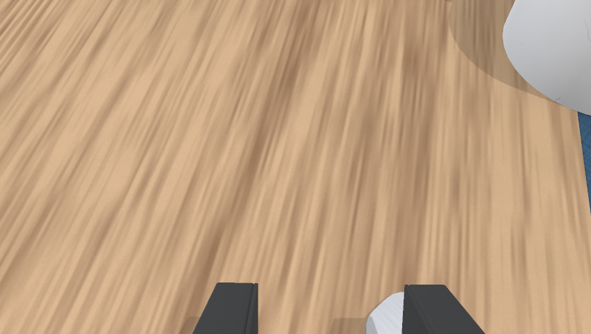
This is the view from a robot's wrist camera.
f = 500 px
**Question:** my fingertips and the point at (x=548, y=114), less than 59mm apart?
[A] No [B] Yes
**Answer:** A

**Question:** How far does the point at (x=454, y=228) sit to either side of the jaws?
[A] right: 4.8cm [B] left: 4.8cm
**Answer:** A

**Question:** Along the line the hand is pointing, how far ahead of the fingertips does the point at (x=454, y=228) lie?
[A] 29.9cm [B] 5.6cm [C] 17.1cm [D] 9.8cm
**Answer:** B

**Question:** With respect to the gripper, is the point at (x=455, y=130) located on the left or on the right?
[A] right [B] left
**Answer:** A

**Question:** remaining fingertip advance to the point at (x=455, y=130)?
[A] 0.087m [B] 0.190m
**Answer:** A

